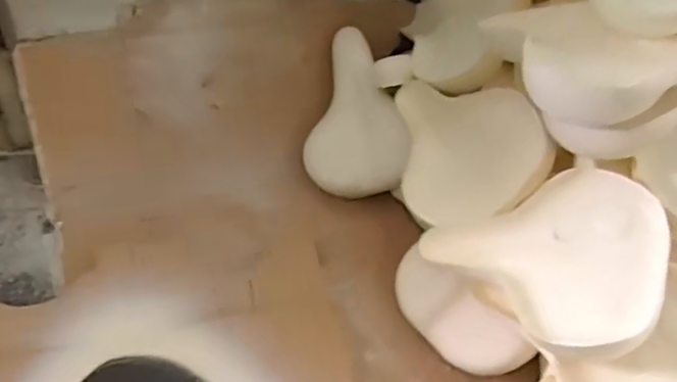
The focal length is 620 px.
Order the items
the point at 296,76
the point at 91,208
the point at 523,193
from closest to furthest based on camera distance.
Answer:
the point at 523,193, the point at 91,208, the point at 296,76

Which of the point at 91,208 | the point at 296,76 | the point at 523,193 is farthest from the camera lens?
the point at 296,76

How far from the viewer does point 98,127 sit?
0.860 meters

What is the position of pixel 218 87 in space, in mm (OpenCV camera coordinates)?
(-180, -156, 933)

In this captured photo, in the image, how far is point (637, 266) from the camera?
60.3 cm

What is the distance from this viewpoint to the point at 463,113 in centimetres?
81.4

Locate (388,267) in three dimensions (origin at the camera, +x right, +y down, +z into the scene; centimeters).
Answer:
(7.0, 10.6, 86.4)

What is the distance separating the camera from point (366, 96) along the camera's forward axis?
931 millimetres

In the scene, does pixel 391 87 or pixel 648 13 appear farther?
pixel 391 87

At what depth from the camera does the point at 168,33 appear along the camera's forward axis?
86.9 cm

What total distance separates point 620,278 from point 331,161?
0.464 meters

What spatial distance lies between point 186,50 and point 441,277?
485mm

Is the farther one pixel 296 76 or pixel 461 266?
pixel 296 76

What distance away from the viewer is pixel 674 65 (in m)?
0.608

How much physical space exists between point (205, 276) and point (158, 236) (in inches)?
3.82

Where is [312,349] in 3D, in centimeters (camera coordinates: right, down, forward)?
(-3.2, 19.6, 76.6)

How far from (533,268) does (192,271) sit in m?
0.430

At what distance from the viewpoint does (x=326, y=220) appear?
93.0 cm

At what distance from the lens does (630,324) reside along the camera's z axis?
58.9 centimetres

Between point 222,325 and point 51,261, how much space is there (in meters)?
0.246

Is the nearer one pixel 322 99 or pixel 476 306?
pixel 476 306

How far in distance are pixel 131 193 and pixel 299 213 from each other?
0.246 meters

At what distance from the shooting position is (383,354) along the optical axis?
763 millimetres
